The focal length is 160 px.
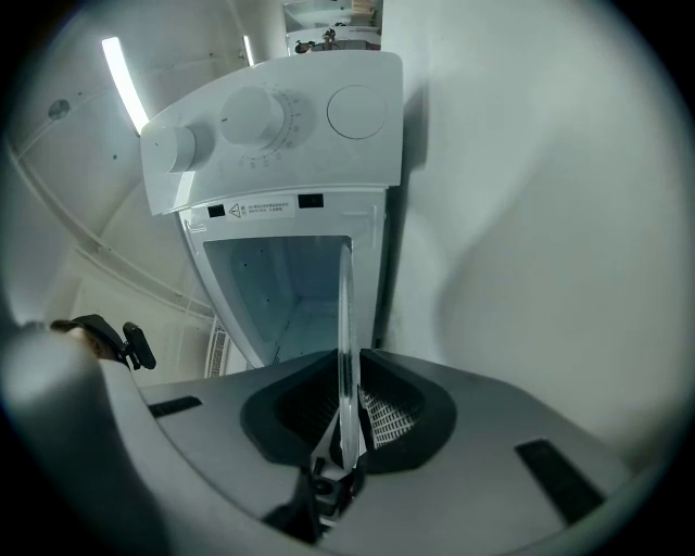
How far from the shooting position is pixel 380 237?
0.151 metres

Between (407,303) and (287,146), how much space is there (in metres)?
0.157

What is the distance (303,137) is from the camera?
0.270 ft

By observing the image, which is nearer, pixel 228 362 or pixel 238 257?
pixel 238 257

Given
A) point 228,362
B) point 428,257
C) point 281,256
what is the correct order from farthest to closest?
1. point 228,362
2. point 281,256
3. point 428,257

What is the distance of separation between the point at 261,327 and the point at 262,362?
0.070 metres

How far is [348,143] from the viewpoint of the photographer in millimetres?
85

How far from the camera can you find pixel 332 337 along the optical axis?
0.401m

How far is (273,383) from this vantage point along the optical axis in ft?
0.205

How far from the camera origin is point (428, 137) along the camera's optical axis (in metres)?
0.085

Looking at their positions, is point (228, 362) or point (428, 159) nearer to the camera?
point (428, 159)

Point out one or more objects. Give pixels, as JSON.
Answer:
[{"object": "control knobs", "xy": [251, 114]}]

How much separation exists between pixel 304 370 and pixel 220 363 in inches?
139.89

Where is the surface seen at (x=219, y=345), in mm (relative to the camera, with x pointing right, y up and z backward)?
(-2347, -1276, -2384)

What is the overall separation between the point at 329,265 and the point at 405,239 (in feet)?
1.133

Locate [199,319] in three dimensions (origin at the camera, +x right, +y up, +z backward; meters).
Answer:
(-2.688, -0.794, -2.278)

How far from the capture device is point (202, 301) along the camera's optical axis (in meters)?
2.371

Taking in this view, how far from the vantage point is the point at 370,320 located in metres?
0.205
